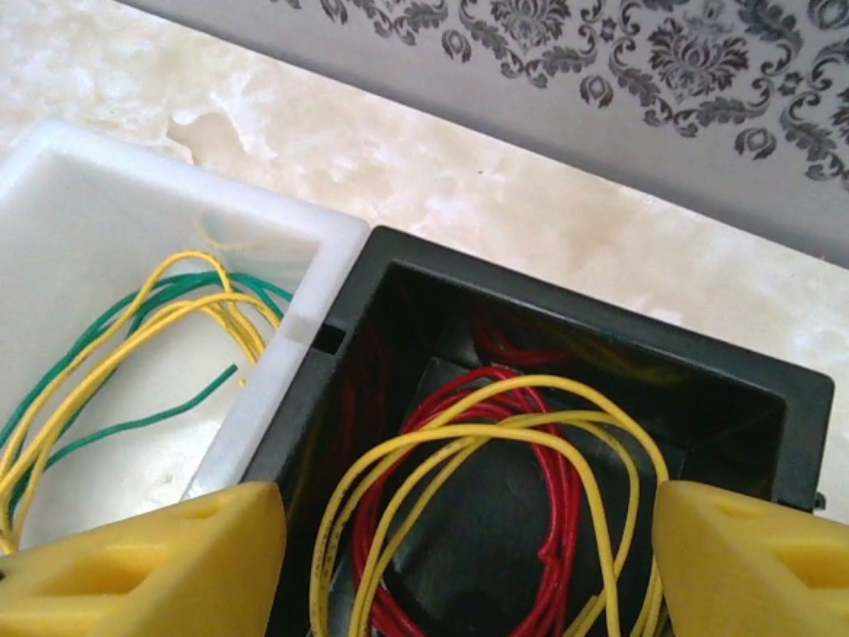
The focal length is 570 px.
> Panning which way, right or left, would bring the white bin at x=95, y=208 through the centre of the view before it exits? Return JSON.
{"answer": "left"}
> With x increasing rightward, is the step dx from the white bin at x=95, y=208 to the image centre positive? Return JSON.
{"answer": "yes"}
